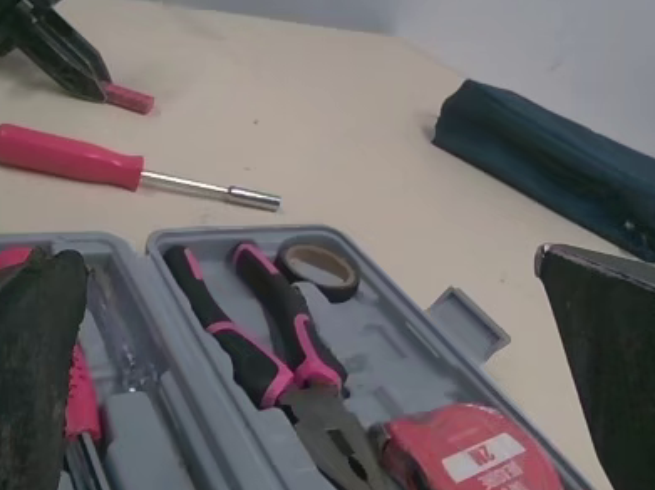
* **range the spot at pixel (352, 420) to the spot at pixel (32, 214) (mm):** 194
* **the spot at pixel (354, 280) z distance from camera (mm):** 349
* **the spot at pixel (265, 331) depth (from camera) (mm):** 292
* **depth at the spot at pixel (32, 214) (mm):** 330
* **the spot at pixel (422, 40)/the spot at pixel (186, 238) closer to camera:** spot at pixel (186, 238)
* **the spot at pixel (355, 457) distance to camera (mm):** 242
